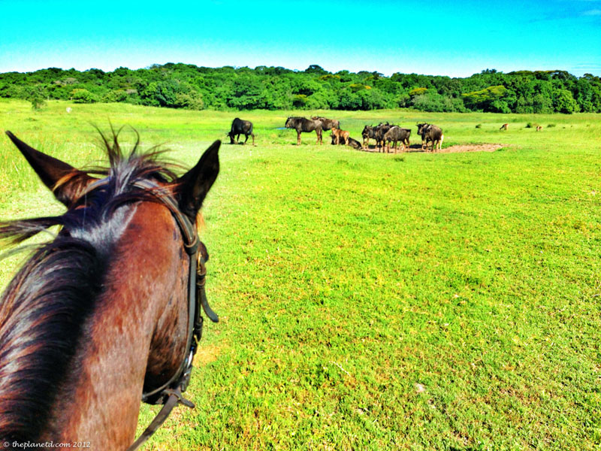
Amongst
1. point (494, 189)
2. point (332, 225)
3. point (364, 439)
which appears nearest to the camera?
point (364, 439)

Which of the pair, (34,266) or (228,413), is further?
(228,413)

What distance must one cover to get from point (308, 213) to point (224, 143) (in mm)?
17901

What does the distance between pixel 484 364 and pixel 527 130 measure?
3472cm

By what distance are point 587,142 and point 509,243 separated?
21.7 meters

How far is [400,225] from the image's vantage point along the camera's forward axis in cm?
891

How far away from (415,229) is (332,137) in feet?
64.0

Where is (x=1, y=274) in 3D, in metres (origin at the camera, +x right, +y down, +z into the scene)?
(-5.19, 0.85, 6.14)

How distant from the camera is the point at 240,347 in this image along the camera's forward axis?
4.56 meters

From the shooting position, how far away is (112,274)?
1178 mm

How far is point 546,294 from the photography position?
5.85 m

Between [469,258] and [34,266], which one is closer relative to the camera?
[34,266]

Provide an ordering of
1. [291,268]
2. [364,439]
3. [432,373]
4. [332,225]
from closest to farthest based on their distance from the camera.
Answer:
[364,439] → [432,373] → [291,268] → [332,225]

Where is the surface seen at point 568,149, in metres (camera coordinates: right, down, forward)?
(14.78, -4.17, 19.55)

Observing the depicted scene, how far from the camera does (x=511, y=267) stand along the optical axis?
6742 mm

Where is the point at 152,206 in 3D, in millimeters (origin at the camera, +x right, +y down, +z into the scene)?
(-591, -77, 1418)

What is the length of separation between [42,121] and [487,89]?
66.6m

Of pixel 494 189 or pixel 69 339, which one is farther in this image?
pixel 494 189

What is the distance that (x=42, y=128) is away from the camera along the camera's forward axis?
2470 cm

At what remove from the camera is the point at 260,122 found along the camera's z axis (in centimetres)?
4403

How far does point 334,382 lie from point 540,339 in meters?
2.92

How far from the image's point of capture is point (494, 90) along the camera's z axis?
198ft

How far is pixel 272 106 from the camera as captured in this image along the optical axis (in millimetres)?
61625
